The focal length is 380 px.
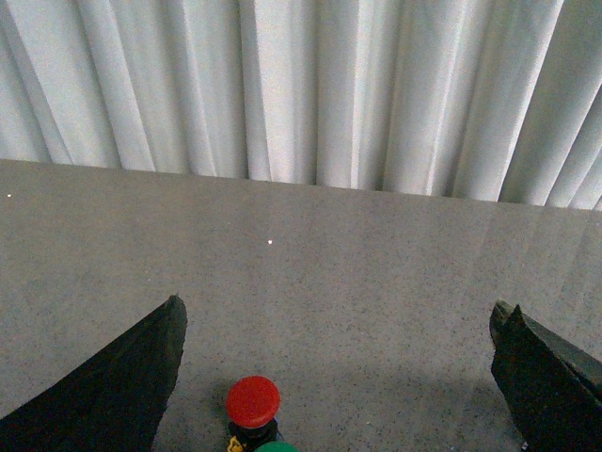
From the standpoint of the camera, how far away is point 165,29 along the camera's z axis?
24.79 inches

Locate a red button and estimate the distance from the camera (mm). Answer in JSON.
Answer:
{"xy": [252, 401], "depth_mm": 265}

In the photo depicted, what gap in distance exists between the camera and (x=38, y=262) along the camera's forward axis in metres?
0.527

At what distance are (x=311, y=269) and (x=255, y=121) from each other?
1.035 feet

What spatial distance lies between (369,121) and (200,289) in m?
0.424

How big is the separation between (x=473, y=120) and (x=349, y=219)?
27.7 centimetres

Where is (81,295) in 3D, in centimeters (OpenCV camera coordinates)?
(-27.5, 8.0, 46.7)

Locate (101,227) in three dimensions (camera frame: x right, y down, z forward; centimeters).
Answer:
(-32.5, -0.7, 60.7)

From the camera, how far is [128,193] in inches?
28.39

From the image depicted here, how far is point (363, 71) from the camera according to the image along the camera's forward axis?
0.624 metres

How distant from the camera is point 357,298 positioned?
1.529ft

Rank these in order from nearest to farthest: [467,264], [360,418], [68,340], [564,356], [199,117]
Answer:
1. [564,356]
2. [360,418]
3. [68,340]
4. [467,264]
5. [199,117]

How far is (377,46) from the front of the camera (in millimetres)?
613

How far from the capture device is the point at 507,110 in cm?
59.4

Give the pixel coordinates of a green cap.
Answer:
(275, 447)

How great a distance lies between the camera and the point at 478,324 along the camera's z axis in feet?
1.411

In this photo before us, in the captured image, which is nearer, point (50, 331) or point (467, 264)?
point (50, 331)

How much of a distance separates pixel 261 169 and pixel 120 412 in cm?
69.2

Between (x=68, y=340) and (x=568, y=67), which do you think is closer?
(x=68, y=340)
